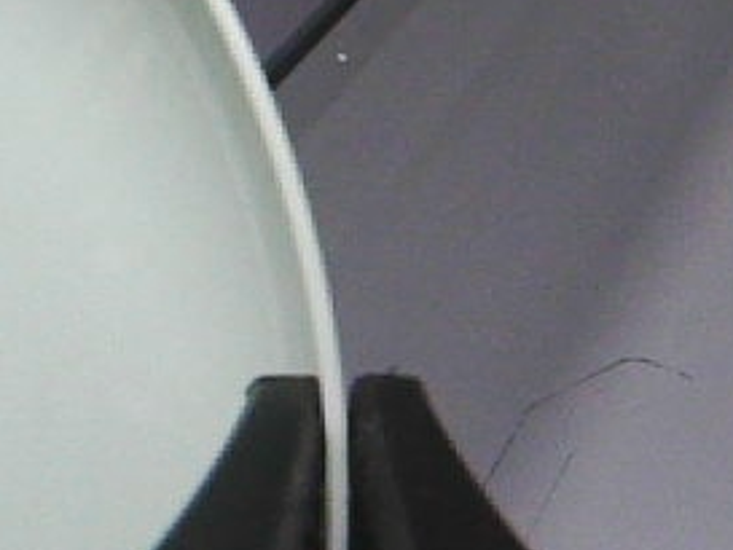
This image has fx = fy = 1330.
Looking at pixel 4,425 and pixel 634,444, what sits nearer the lens is pixel 4,425.
Of pixel 417,454 and pixel 170,486, the camera is closer to pixel 417,454.
Pixel 524,503 lies at a distance from pixel 589,505 of about 0.2 feet.
Measured point to point, pixel 634,444 and pixel 170,486 are 4.2 feet apart.
As the crow flies, pixel 417,454 to pixel 4,425 is 0.2 feet.
The camera depth at pixel 524,503 is 4.4 feet.
